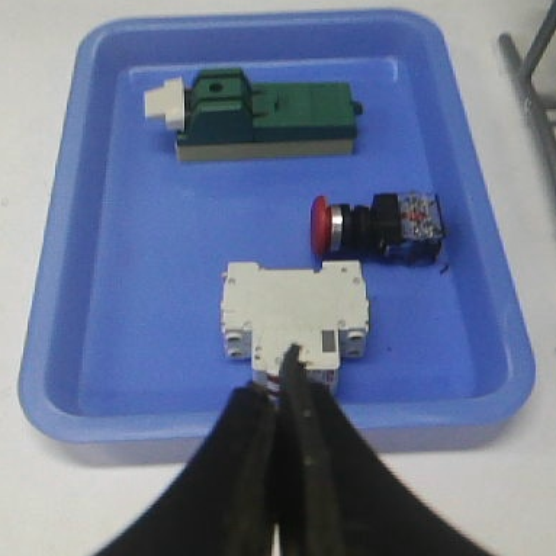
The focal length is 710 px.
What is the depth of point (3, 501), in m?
0.359
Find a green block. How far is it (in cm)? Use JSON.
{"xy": [262, 115], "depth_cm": 46.3}
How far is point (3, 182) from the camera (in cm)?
47.8
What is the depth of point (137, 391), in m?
0.387
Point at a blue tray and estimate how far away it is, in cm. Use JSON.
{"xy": [102, 388], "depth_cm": 38.8}
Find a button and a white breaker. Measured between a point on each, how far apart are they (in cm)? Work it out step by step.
Button: pixel (381, 225), depth ≈ 41.0 cm
White breaker: pixel (293, 312), depth ≈ 37.2 cm
Difference across the image ≈ 7.0 cm
Depth difference = 41.0 − 37.2 = 3.8 cm
Total distance = √(difference across the image² + depth difference²) = √(7.0² + 3.8²) = 8.0 cm
